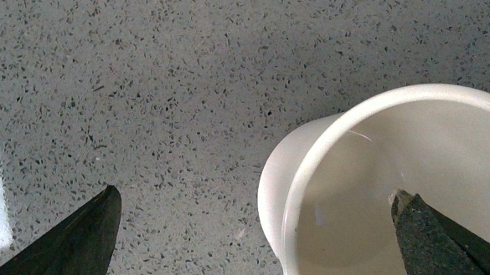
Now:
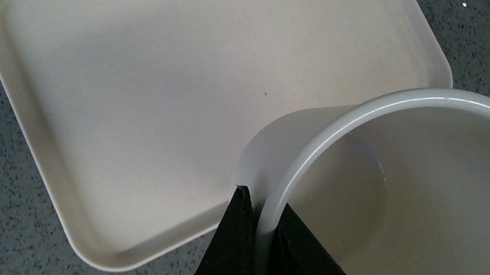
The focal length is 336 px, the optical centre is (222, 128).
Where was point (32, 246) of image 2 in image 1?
out of view
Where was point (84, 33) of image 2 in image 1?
out of view
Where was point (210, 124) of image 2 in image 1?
out of view
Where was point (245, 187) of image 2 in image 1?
on the gripper
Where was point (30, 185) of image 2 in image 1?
out of view
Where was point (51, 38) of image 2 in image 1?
out of view
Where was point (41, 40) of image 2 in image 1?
out of view
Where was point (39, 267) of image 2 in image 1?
out of view
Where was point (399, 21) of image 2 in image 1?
out of view
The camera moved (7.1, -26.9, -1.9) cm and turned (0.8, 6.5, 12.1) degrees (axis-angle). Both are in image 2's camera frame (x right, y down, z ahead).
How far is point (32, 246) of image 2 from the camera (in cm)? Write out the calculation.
In image 1: out of view, so can't triangulate
Depth by eye: about 21.4 cm
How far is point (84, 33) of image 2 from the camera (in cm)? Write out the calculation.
In image 1: out of view, so can't triangulate
Depth by eye: about 23.7 cm
